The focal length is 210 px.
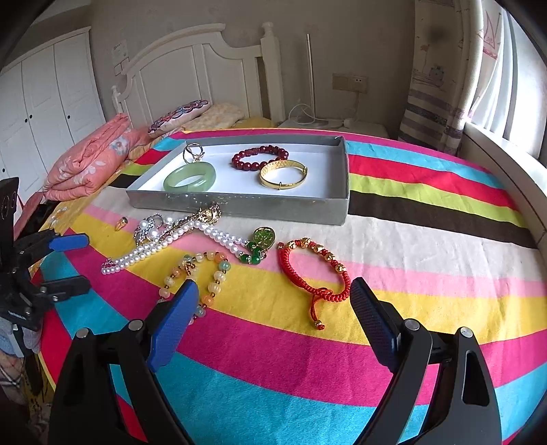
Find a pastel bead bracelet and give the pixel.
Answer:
(205, 274)

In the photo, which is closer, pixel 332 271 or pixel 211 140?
pixel 332 271

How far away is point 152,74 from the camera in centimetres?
100.5

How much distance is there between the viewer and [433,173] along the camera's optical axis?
262mm

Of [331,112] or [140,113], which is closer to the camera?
[331,112]

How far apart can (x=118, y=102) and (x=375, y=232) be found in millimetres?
2138

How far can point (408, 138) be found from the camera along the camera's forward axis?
616mm

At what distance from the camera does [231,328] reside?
0.444ft

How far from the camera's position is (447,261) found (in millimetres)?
149

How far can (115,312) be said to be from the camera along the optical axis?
0.144 metres

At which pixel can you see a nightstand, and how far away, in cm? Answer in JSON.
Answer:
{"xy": [328, 123], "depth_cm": 87.6}

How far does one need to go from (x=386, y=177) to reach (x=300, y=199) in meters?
0.152

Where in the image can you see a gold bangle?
(283, 174)

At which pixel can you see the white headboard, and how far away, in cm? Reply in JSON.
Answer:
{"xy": [191, 68], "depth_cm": 93.6}

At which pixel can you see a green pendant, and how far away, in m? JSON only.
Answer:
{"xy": [263, 238], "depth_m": 0.188}

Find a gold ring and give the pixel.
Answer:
[121, 223]

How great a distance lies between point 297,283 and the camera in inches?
6.05

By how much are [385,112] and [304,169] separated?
917 mm

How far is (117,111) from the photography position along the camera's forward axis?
1.299 meters

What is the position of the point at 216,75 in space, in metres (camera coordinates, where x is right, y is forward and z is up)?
(-0.333, 0.942, 0.861)

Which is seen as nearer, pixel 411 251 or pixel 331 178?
pixel 411 251

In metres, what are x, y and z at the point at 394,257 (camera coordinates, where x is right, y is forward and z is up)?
(0.105, 0.164, -0.027)

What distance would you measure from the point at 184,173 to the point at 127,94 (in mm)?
1724
